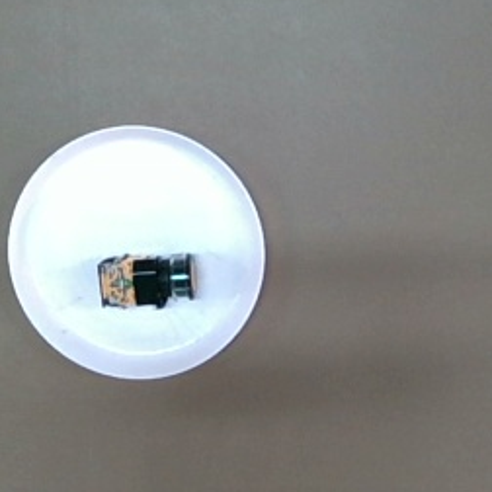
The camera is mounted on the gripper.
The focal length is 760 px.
Width of the white plate greater than 0.3 meters? Yes or no?
Answer:
No.
